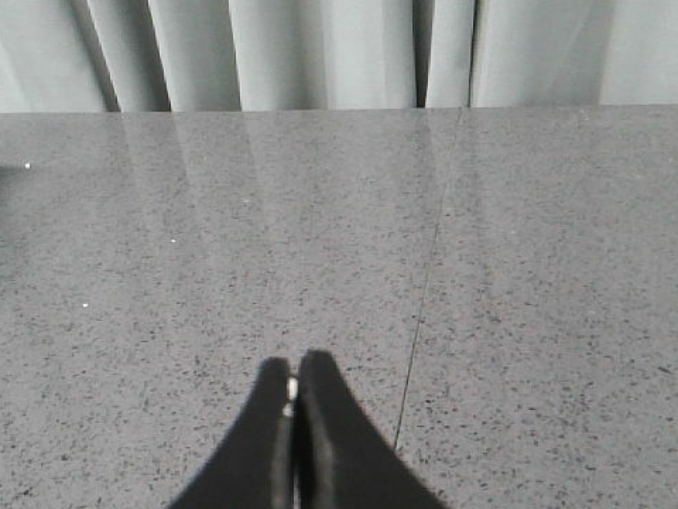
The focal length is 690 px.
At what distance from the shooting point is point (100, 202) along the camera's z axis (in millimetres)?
580

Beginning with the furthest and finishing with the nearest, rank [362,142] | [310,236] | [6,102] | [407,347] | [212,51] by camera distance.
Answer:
[6,102] → [212,51] → [362,142] → [310,236] → [407,347]

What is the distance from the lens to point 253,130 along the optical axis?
685mm

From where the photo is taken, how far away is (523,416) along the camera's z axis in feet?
1.131

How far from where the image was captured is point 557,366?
0.370 metres

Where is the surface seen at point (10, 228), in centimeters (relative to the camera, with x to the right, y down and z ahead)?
(-26.9, -2.1, 55.7)

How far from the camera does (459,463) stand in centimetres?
32.4

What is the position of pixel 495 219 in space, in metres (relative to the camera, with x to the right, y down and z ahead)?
(0.110, -0.025, 0.499)

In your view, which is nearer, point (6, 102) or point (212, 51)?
point (212, 51)

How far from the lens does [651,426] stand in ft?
1.095

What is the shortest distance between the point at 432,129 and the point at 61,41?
417 mm

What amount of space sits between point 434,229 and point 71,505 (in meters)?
0.290

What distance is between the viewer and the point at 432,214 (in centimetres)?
51.3

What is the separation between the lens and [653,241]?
46.0 cm

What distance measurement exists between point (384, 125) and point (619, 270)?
29.1 centimetres

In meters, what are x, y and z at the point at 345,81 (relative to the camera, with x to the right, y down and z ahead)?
(0.007, -0.175, 0.695)

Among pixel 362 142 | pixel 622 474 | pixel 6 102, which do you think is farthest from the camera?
pixel 6 102

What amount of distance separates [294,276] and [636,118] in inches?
13.87

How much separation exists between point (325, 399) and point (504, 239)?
39.8 centimetres

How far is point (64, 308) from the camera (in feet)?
1.486

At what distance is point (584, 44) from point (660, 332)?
359 millimetres

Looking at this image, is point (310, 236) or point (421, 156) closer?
point (310, 236)

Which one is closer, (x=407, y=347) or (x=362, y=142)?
(x=407, y=347)
